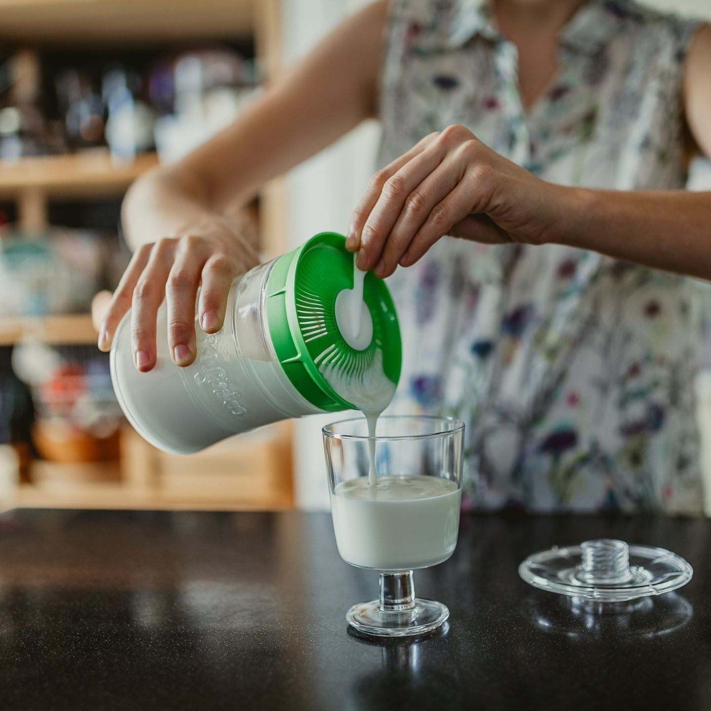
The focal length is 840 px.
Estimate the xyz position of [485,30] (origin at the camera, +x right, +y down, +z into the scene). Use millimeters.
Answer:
(176, -440, 1139)

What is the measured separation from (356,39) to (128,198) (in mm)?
388

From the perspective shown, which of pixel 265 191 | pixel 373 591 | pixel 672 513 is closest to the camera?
pixel 373 591

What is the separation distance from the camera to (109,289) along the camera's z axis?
2375mm

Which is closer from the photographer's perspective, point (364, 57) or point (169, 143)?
point (364, 57)

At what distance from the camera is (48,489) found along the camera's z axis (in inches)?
90.7

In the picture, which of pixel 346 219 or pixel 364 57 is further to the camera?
pixel 346 219

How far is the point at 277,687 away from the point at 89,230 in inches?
84.4

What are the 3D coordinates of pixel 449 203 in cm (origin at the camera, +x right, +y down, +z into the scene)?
(8, -13, 72)

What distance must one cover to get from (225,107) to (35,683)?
1778mm

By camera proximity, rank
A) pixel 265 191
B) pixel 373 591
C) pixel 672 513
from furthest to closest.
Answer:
pixel 265 191, pixel 672 513, pixel 373 591

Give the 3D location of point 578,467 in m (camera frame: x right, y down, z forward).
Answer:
(0.30, 0.15, 1.14)

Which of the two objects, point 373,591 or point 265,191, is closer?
point 373,591

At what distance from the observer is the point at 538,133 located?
114cm

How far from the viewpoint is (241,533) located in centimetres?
96

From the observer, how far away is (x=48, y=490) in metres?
2.30

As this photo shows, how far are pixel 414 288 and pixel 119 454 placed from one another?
1.41 meters

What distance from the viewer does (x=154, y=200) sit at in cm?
104

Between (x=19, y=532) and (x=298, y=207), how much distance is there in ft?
4.30

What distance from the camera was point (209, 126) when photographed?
2.15 meters

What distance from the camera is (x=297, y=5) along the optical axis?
6.84 ft

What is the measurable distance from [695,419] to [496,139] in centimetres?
49

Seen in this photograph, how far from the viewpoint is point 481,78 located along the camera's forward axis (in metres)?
1.17
